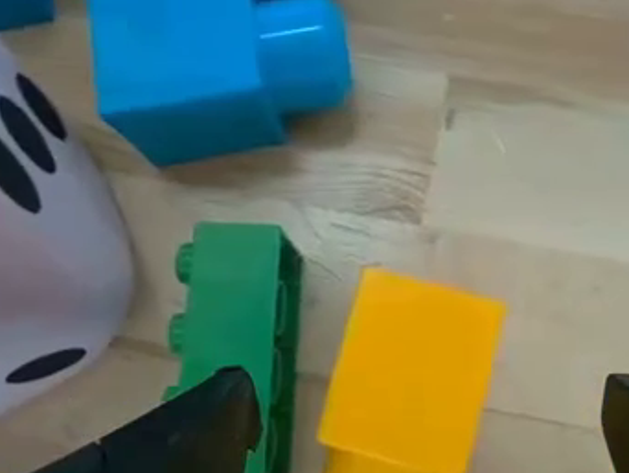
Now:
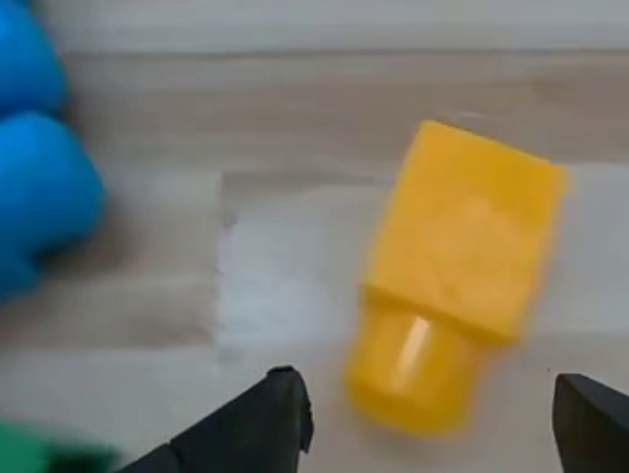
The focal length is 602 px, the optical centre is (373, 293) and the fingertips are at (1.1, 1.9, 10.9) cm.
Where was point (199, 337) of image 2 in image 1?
[409, 216]
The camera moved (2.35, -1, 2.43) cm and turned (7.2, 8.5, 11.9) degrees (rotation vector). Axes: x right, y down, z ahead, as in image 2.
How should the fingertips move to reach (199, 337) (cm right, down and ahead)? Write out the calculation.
In image 1: (409, 216)
Lens distortion: small
Without the rotation = (409, 216) rotated by (-7.2, -8.5, -11.9) degrees = (311, 295)
Disparity in x = 311 - 199 = 112 px
Pixels from centre = 311 - 373 = -62 px
Depth = (focal length * move right - pixels from centre * move ahead) / disparity = (602 * 2.35 - (-62) * 2.43) / 112 = (1414.7 - (-150.66)) / 112 = 1565.36 / 112 = 14.0 cm
Right of the camera = (x - centre x) * depth / focal length = (199 - 373) * 14.0 / 602 = -4.0 cm
Down from the camera = (y - centre y) * depth / focal length = (337 - 293) * 14.0 / 602 = 1.0 cm
Offset = (right, down, depth) - fingertips = (-4.0, 1.0, 14.0) - (1.1, 1.9, 10.9) = (-5.1, -0.9, 3.1) cm
If I closed now, would that point be between the fingertips? no
